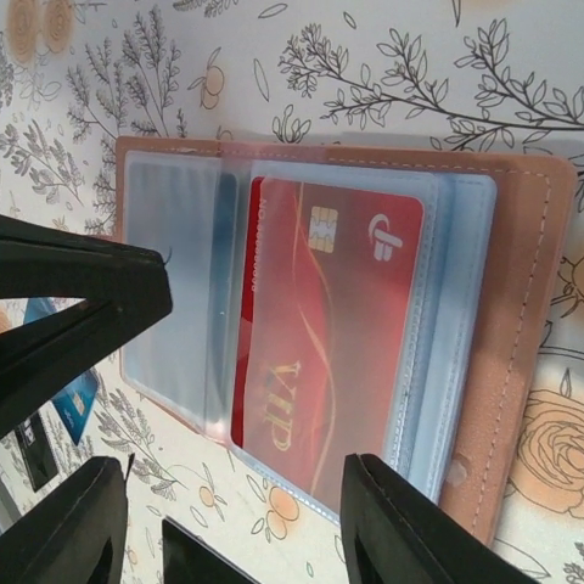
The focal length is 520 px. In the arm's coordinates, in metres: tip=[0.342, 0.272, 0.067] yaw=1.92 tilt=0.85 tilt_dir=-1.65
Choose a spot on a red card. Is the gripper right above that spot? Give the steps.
Red card: pixel (332, 330)
Where the gripper would land: (382, 417)
Gap right in the picture ≈ -0.014 m
Gap up in the picture ≈ 0.020 m
Picture right, in the arm's axes = (cos(yaw), sin(yaw)) = (cos(1.92), sin(1.92)) = (-0.342, 0.940)
Picture up, in the arm's axes = (-sin(yaw), cos(yaw)) = (-0.940, -0.342)
Move = gap right · picture right + gap up · picture up = -0.014 · (-0.342, 0.940) + 0.020 · (-0.940, -0.342) = (-0.014, -0.020) m
Goal = tip + move = (0.342, 0.272) + (-0.014, -0.020) = (0.328, 0.252) m
Length of the move = √((-0.014)² + (-0.020)²) = 0.024 m
Lined up (within 0.02 m)? 0.024 ≥ 0.02, so no
